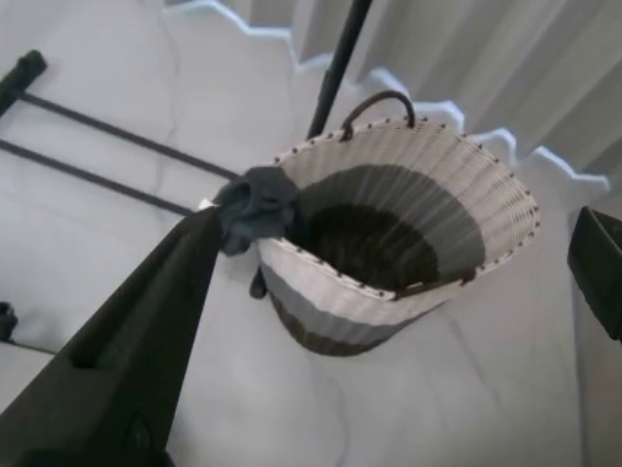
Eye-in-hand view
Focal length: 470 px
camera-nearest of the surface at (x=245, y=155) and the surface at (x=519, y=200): The surface at (x=519, y=200).
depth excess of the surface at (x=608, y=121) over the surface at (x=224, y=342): 0.9 feet.
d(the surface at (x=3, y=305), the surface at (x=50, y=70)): 2.3 feet.
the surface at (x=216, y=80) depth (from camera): 4.5 feet.
